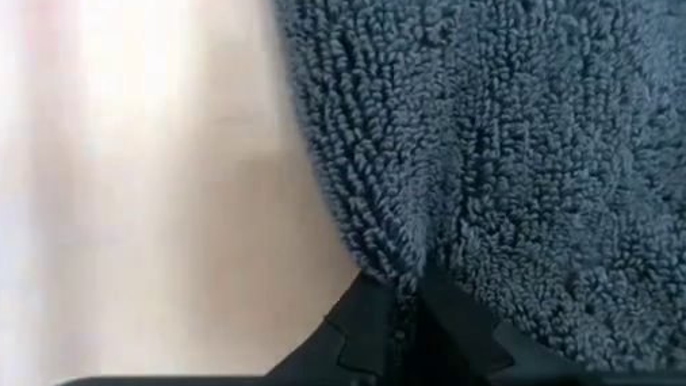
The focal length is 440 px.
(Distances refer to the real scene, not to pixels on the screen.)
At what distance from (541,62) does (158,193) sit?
4.03 inches

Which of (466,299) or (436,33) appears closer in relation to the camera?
(466,299)

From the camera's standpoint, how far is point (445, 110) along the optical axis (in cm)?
11.1

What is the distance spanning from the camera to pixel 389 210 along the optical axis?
10.0 centimetres

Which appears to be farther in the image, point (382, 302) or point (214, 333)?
point (214, 333)

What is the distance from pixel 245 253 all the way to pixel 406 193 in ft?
0.142

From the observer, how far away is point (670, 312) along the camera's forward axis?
11.2cm

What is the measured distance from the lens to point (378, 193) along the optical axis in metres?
0.101

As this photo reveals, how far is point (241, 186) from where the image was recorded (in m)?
0.112

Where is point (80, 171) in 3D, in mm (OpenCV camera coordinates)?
(-64, -5, 109)

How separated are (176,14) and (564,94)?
0.100 metres

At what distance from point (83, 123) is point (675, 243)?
156 millimetres

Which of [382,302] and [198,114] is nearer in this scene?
[382,302]

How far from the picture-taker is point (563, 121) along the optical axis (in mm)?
111

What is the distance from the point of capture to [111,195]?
110 millimetres

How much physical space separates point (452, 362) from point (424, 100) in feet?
0.213

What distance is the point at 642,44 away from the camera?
11.3 centimetres

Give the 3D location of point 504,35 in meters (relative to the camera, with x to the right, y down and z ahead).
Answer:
(0.041, -0.040, 0.112)

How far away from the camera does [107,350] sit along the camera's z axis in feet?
0.359

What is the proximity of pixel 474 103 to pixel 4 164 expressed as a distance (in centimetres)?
11.6

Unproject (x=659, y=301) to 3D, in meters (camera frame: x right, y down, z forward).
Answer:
(0.085, 0.029, 0.112)
